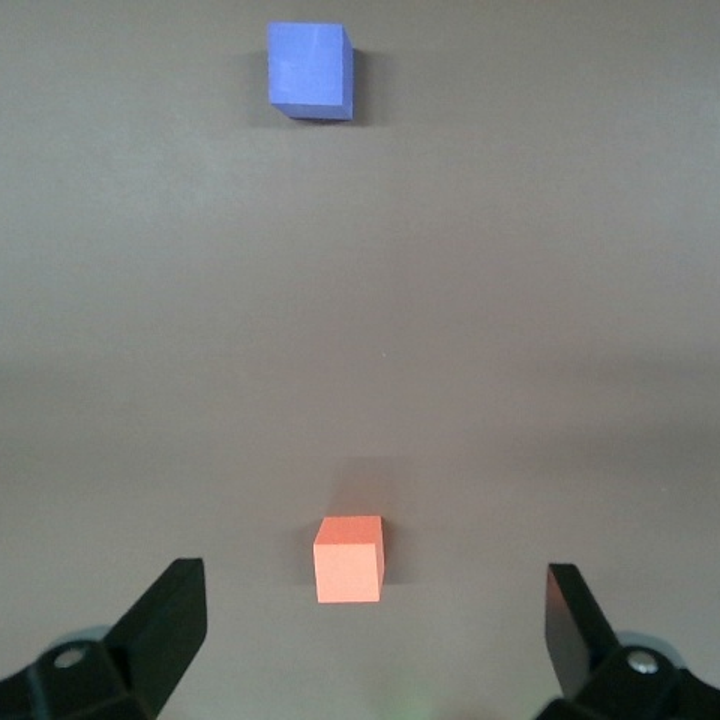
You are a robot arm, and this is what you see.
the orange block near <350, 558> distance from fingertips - 41.4 centimetres
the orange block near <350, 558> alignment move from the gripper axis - left 5.2 centimetres, down 17.2 centimetres
